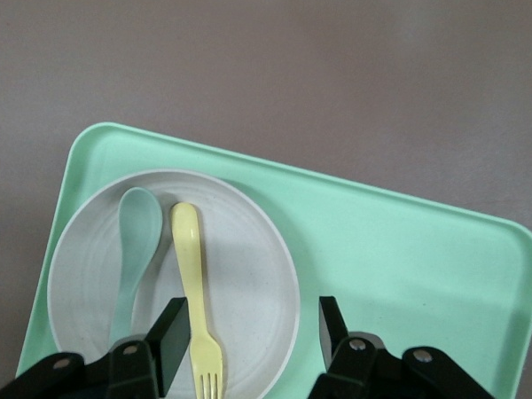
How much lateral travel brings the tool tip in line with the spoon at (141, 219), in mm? 96 left
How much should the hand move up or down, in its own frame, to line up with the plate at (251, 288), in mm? 33 down
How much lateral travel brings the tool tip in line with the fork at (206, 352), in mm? 43 left
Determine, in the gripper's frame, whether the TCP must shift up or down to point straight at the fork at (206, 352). down
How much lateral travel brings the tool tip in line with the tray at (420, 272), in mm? 121 right
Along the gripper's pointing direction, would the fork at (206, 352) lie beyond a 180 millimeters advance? no
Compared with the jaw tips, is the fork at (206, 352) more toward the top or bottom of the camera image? bottom
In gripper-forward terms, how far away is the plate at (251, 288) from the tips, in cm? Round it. 11
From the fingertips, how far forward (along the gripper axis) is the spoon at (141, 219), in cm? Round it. 11
